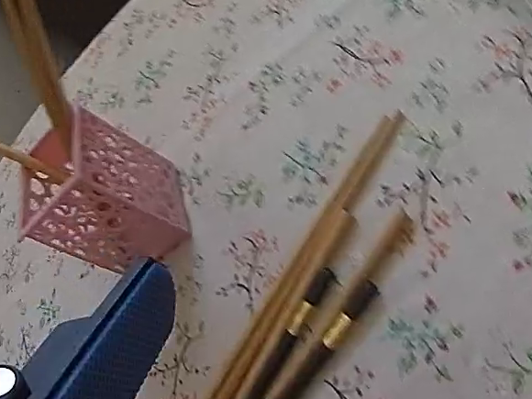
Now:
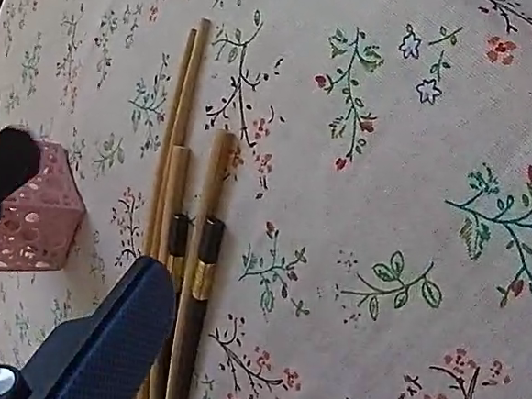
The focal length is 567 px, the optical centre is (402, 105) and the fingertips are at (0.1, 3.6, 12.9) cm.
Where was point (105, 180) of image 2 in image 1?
[230, 215]
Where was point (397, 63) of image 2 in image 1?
out of view
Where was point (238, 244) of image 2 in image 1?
[387, 309]
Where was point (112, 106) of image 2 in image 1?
[259, 151]
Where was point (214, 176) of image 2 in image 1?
[381, 248]
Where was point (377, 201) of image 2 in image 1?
out of view
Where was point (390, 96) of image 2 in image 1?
out of view
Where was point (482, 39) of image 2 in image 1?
out of view
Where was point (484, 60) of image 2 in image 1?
out of view
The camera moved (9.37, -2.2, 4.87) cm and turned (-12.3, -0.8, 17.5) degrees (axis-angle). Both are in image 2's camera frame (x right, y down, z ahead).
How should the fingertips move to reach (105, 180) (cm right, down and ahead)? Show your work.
Same point in image 1: (230, 215)
Lens distortion: too large to triangulate
Estimated depth ≈ 32.0 cm
Right of the camera ≈ -18.7 cm
Down from the camera ≈ 4.7 cm
From the fingertips = (right, down, depth) − fingertips = (-18.7, 4.7, 32.0) − (0.1, 3.6, 12.9) = (-18.8, 1.1, 19.1) cm
Between the fingers? no
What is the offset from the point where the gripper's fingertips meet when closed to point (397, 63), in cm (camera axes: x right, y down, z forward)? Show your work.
Same point in image 1: out of view, so can't triangulate
Estimated depth ≈ 20.6 cm
Right of the camera = (x − centre x) × depth ÷ focal length = (397 − 402) × 20.6 ÷ 567 = -0.2 cm
Down from the camera = (y − centre y) × depth ÷ focal length = (63 − 105) × 20.6 ÷ 567 = -1.5 cm
From the fingertips = (right, down, depth) − fingertips = (-0.2, -1.5, 20.6) − (0.1, 3.6, 12.9) = (-0.3, -5.1, 7.7) cm
Between the fingers? no
